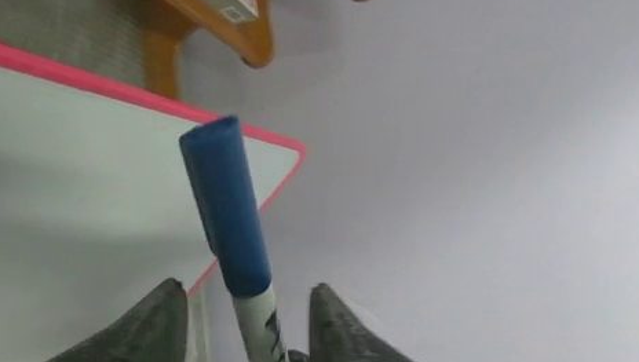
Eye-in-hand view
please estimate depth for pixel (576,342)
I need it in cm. Maybe 67.7 cm.
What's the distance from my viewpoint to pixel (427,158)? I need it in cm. Roughly 76.7 cm from the viewpoint.
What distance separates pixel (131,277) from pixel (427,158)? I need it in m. Just about 0.480 m.
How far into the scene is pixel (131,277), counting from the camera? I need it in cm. I'd say 37.0 cm.
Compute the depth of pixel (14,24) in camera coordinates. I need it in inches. About 21.6 in.
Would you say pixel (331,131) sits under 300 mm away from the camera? Nope
